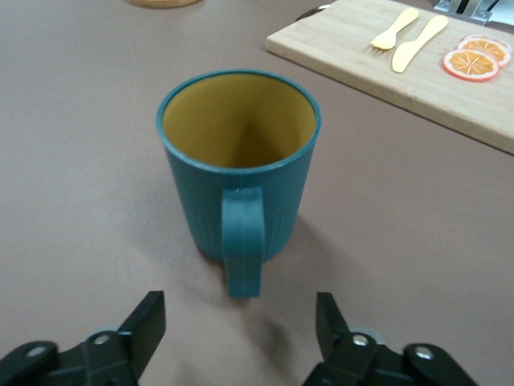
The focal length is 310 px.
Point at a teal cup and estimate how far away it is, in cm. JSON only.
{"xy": [238, 130], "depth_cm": 21.2}
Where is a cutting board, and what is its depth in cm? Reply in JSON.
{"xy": [327, 42], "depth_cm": 38.8}
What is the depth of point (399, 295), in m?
0.20
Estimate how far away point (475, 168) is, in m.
0.28
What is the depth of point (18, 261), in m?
0.20
